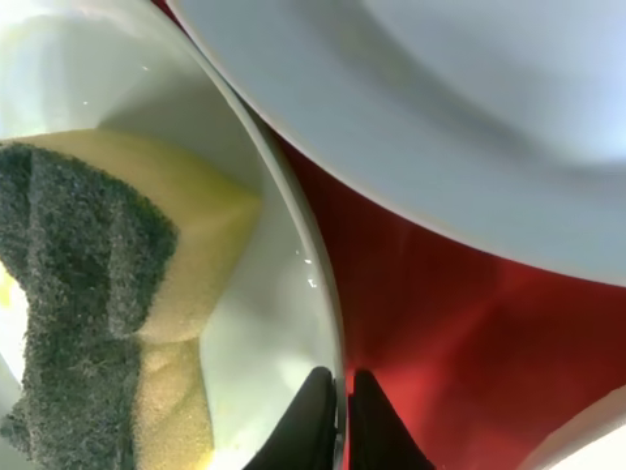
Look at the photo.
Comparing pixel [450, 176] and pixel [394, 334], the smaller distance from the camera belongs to pixel [450, 176].
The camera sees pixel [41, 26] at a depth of 11.7 cm.
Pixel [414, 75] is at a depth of 7.8 cm.
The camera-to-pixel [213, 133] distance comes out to 10.3 cm.
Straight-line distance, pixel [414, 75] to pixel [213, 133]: 5.0 cm.
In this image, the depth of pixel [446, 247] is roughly 8.8 cm.
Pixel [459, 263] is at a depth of 8.8 cm.
